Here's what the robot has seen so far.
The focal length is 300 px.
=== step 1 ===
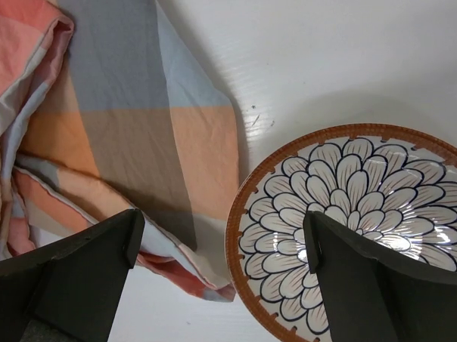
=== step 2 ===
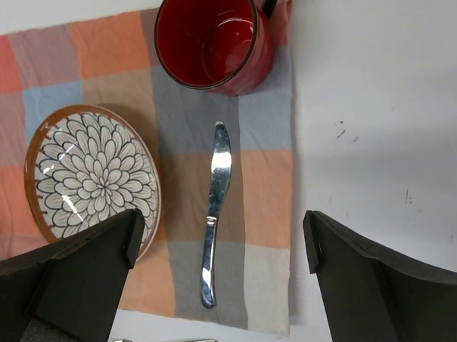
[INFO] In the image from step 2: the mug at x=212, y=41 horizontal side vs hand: left
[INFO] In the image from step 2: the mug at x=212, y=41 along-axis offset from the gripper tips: 22.6 cm
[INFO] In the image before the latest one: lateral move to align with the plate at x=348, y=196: right by 10.2 cm
